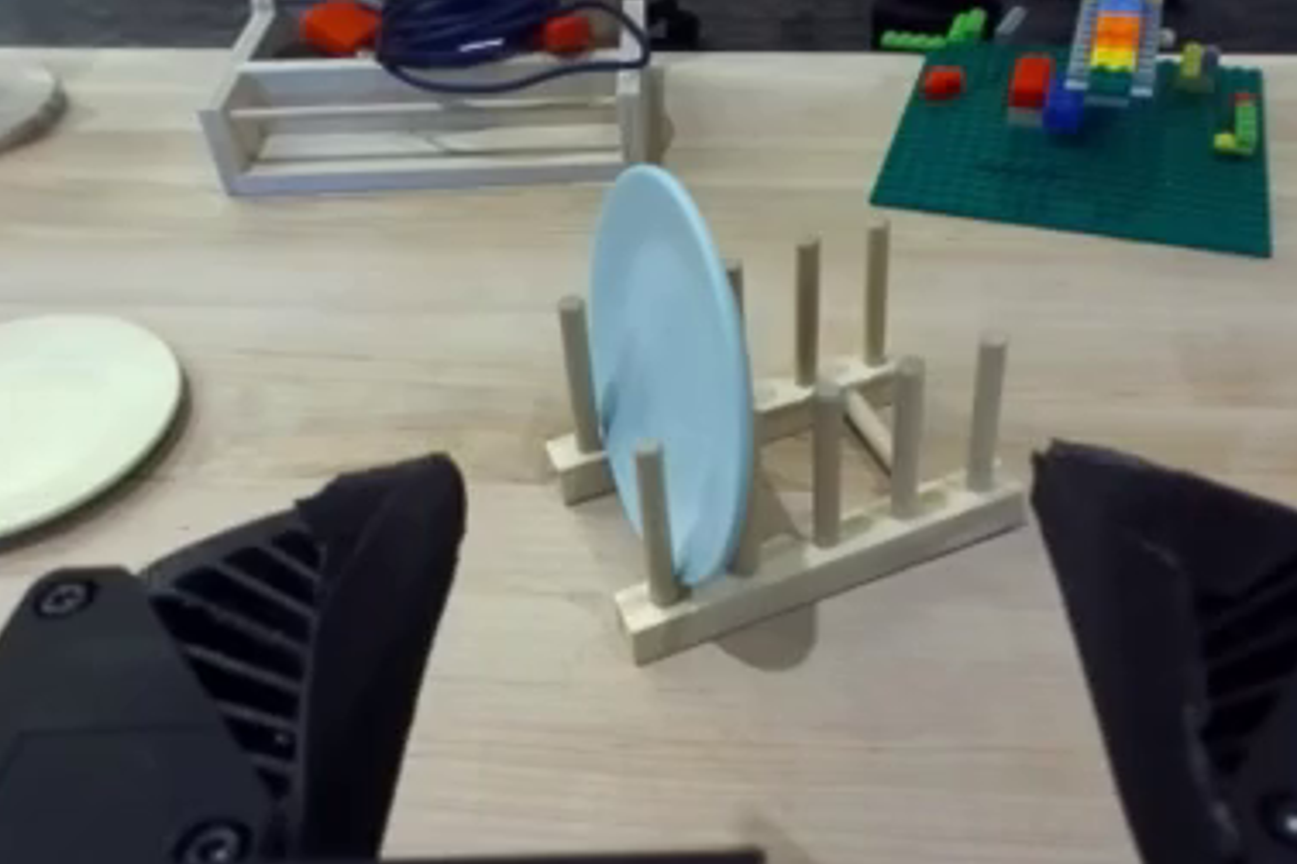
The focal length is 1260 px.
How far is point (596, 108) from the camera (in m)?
0.546
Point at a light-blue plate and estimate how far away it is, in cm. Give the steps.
Location: (669, 356)
Opposite edges: (639, 166), (703, 581)
Size in pixels = √((703 - 639)² + (581 - 166)²) = 420 px
True size ≈ 11.1 cm
Depth = focal length × true size / size in pixels = 1260 × 11.1 / 420 = 33.3 cm
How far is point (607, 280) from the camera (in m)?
0.372
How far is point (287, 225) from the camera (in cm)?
52.8
